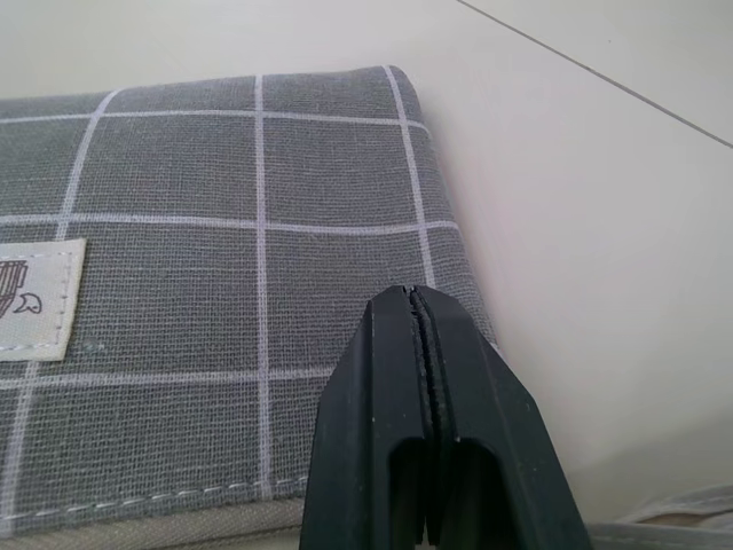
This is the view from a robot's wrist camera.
Query: In this picture, how far from the camera is the grid pouch seen at (229, 288) (cm)? Tell me briefly.
Result: 9.9 cm.
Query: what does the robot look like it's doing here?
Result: It looks like the gripper is being positioned over the cloth item, maybe to pick it up or handle it.
Query: Estimate depth: pixel (375, 93). Answer in cm. Tell me briefly.
Result: 13.9 cm or so.
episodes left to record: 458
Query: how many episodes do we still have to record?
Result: There are 458 episodes left to record.
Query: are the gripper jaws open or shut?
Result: shut, or very nearly
Query: What's the range from the camera to pixel (652, 507) (cm)? Tell me briefly.
Result: Somewhere near 9.0 cm.
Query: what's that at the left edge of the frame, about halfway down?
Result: It's a small off-white fabric tag with a brown printed drawing, stitched on.
